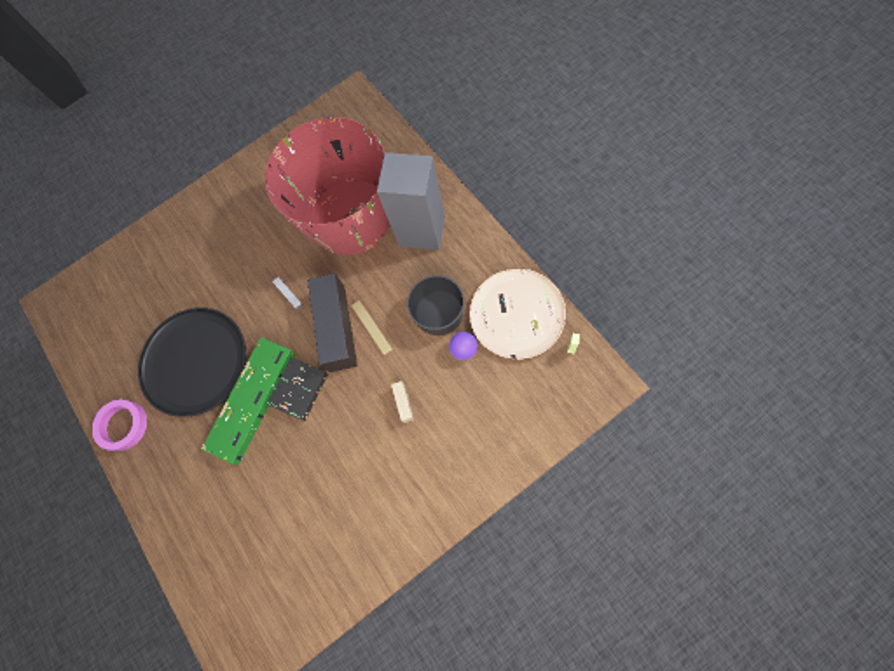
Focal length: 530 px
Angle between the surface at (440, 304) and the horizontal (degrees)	0 degrees
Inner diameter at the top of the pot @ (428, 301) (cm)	11.1 centimetres
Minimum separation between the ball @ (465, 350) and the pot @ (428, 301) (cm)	1.4 centimetres
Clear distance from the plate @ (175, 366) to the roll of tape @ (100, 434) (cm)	2.4 centimetres
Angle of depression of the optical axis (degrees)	72 degrees
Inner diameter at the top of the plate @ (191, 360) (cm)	23.4 centimetres
